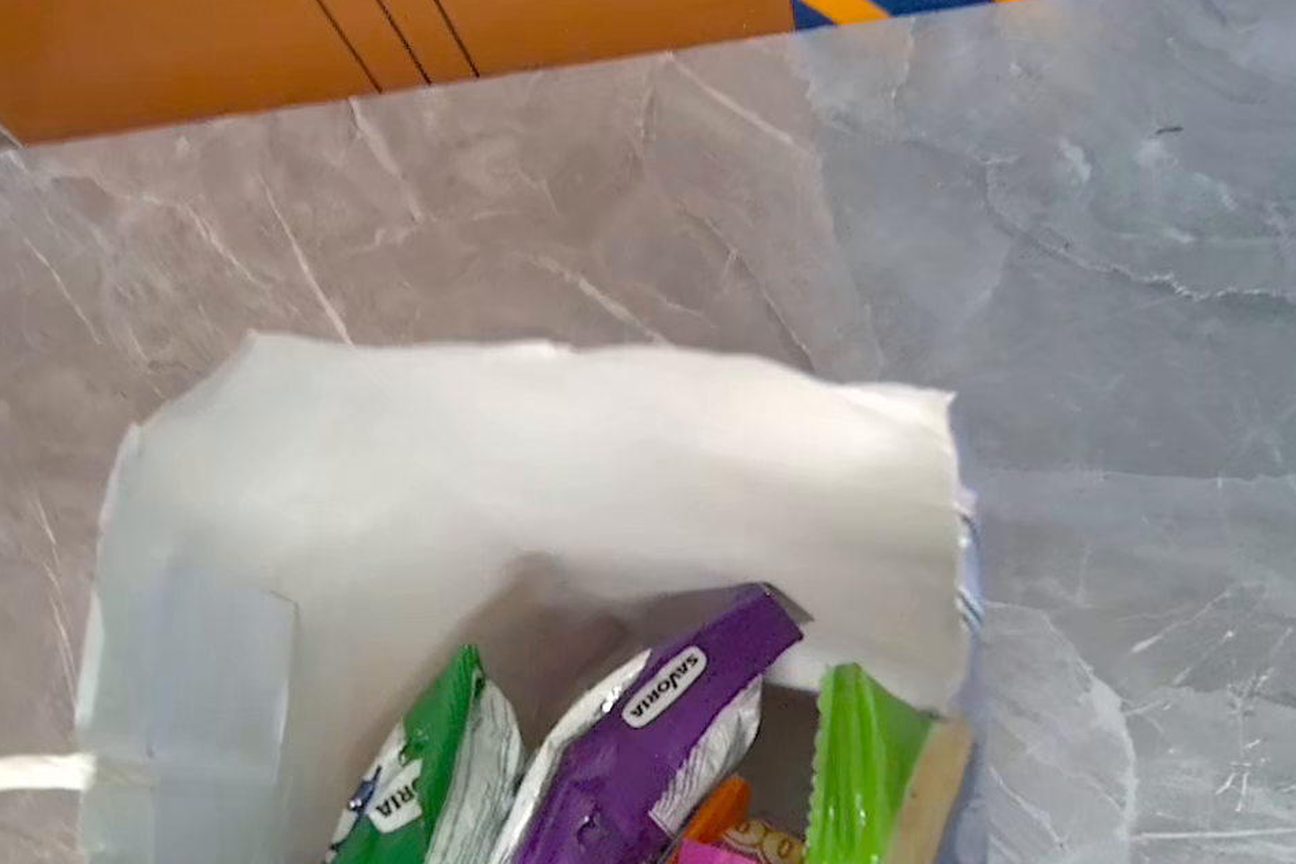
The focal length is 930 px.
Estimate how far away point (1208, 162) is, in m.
0.405
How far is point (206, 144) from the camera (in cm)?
61.5
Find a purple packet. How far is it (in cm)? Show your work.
Location: (621, 771)
Edges: (527, 770), (659, 861)
Size in the image = √((659 − 527)² + (861 − 770)²) = 160 px
Real size ≈ 3.8 cm
Depth = focal length × real size ÷ size in the image = 930 × 3.8 ÷ 160 = 22.1 cm
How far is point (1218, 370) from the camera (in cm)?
37.1
